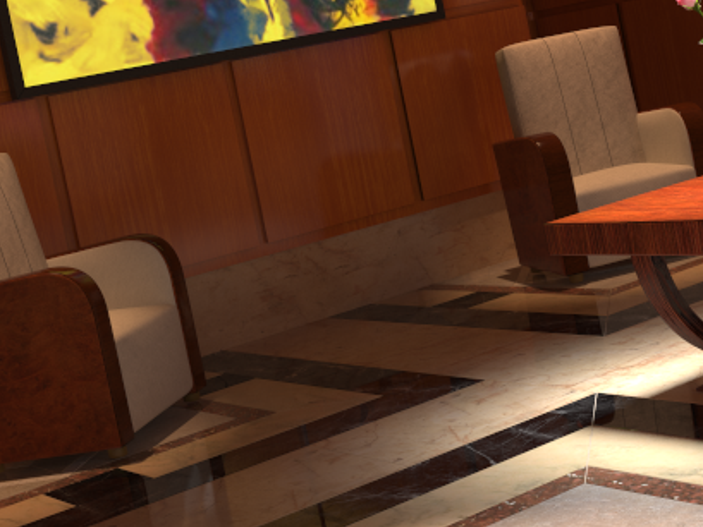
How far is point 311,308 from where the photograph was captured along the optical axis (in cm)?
635

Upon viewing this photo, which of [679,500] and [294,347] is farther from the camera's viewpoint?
[294,347]

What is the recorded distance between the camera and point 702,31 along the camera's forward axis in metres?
8.64

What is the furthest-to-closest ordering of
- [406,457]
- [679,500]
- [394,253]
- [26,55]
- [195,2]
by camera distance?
[394,253], [195,2], [26,55], [406,457], [679,500]

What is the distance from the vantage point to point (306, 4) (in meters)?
6.21

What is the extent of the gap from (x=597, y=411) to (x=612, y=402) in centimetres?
8

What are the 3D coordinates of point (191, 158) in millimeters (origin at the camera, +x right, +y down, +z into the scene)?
(-629, -414, 6000)

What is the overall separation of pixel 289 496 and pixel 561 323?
171 centimetres

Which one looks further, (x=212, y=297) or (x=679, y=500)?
(x=212, y=297)

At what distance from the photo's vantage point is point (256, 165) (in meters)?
6.16

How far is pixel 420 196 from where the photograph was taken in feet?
21.7

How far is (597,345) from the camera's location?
15.9ft

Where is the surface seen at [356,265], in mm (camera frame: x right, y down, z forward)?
(22, 5, 6473)

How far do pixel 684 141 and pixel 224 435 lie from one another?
7.95 ft

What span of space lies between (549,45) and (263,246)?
1.47m

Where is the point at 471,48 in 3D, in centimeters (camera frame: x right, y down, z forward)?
(54, -96, 675)

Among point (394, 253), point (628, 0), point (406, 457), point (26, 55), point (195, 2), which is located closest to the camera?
point (406, 457)

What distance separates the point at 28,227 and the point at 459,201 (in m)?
2.26

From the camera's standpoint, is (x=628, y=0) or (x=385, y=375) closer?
(x=385, y=375)

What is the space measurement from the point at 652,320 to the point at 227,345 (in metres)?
1.85

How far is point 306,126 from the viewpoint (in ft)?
20.6

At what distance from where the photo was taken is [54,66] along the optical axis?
5617 millimetres

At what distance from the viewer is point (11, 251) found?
4977mm
